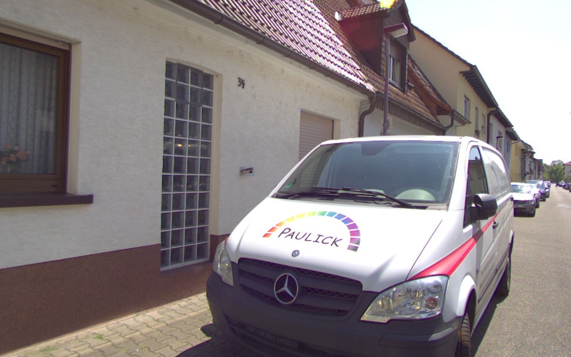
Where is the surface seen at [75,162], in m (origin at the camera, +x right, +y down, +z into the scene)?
(-1.89, -0.14, 3.40)

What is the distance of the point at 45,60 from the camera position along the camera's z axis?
3.53 metres

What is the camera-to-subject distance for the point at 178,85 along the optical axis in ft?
14.5

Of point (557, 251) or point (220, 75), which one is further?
point (557, 251)

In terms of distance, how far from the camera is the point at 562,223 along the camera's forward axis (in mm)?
14685

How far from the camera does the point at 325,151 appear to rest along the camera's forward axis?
14.0 feet

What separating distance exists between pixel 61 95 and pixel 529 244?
33.2ft

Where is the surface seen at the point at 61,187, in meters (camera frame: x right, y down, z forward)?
(-2.02, 0.08, 3.40)

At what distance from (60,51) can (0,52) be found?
1.54 feet

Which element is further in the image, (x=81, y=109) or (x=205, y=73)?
(x=205, y=73)

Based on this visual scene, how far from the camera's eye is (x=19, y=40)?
3.09 m

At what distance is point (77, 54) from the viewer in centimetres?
337

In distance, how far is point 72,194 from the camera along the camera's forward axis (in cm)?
338

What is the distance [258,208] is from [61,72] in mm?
2121

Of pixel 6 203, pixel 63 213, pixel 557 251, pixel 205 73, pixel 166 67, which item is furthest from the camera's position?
pixel 557 251

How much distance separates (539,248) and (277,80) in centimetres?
715

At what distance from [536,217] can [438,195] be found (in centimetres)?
1645

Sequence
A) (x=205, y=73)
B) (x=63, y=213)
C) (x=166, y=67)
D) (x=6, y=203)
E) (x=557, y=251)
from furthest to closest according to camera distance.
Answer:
(x=557, y=251) > (x=205, y=73) > (x=166, y=67) > (x=63, y=213) > (x=6, y=203)

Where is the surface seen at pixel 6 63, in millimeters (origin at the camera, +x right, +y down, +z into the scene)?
(-2447, -968, 3265)

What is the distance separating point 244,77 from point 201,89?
72cm

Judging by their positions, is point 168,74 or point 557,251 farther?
point 557,251

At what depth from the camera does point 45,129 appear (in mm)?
3611

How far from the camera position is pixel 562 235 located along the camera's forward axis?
11339mm
